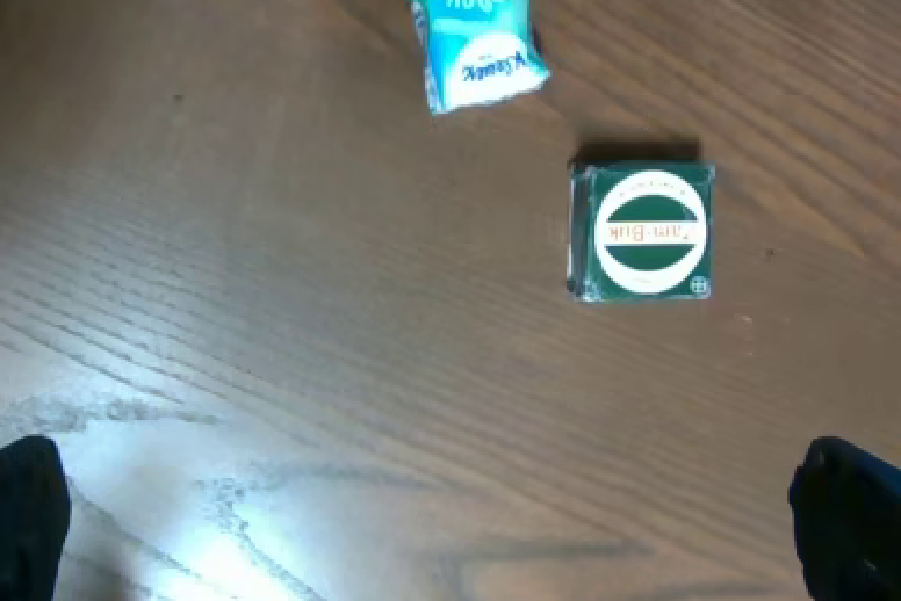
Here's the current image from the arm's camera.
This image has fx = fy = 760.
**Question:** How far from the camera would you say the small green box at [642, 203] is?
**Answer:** About 13.5 inches.

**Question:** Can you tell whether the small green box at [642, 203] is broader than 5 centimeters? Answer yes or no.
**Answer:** yes

